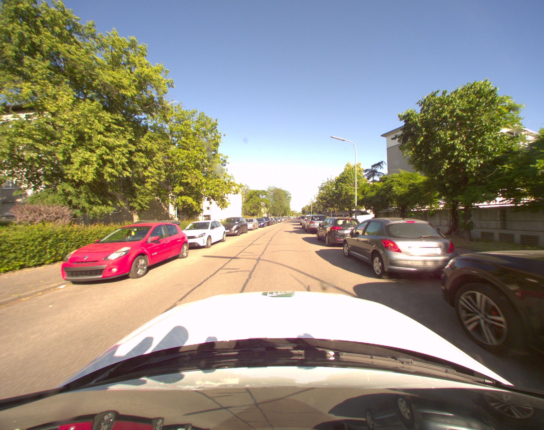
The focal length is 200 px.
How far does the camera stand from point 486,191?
8.69 m

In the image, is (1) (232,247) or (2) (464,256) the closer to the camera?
(2) (464,256)

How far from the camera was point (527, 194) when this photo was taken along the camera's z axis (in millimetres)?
8414

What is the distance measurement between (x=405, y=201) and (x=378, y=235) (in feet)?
40.2

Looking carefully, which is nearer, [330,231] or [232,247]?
[330,231]

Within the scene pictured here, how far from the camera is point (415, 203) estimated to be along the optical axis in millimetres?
14572

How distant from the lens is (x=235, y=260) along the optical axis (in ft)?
24.3

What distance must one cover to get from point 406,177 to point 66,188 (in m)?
23.2

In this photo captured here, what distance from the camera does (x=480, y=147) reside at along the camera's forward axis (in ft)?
27.9

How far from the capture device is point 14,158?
11.2 metres

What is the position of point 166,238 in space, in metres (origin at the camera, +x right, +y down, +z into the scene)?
(-3.79, 0.86, 7.08)

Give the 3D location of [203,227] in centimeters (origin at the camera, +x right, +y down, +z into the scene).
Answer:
(-404, 78, 1129)

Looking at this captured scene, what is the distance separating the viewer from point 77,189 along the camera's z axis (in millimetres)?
13434

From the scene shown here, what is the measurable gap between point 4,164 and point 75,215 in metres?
4.41

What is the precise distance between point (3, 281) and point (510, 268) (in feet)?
34.0

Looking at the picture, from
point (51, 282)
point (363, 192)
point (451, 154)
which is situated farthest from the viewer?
point (363, 192)

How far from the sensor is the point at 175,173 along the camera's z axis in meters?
27.2

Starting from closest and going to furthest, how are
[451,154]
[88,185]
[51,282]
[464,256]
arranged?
[464,256]
[51,282]
[451,154]
[88,185]

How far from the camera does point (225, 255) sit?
845 centimetres

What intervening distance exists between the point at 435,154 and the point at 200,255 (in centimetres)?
1152

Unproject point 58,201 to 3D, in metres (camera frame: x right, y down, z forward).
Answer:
(-13.44, -0.72, 12.58)

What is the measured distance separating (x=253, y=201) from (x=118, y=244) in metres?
60.2

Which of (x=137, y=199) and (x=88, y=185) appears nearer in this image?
(x=88, y=185)
